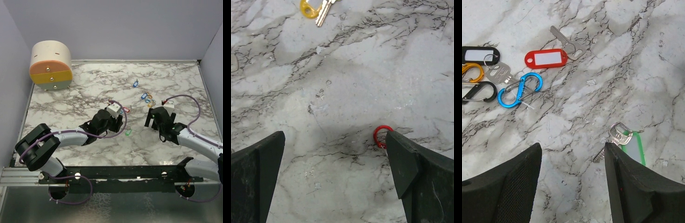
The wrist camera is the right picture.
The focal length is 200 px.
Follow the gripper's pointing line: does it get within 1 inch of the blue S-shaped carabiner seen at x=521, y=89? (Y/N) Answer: N
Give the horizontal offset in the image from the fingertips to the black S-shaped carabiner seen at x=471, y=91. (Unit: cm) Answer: 10.8 left
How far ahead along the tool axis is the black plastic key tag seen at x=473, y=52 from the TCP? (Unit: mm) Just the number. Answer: 117
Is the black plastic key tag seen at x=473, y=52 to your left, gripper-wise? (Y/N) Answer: Y
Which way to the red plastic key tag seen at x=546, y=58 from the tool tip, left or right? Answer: left
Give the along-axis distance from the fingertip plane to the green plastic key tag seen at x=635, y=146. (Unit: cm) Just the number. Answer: 3.6
